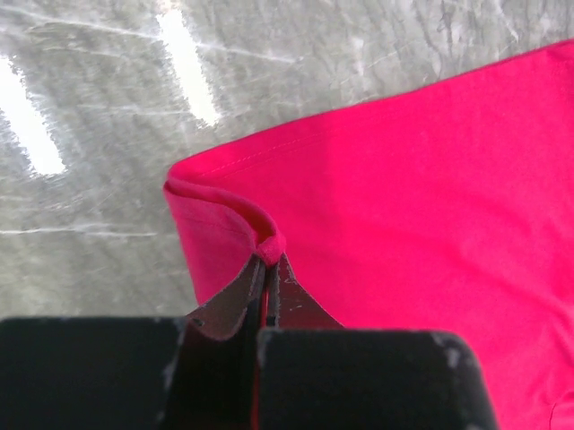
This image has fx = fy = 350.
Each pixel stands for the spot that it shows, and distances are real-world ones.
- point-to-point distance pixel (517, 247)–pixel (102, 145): 0.343 m
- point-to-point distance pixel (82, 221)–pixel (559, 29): 0.363 m
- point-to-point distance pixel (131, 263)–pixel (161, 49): 0.119 m
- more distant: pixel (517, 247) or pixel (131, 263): pixel (517, 247)
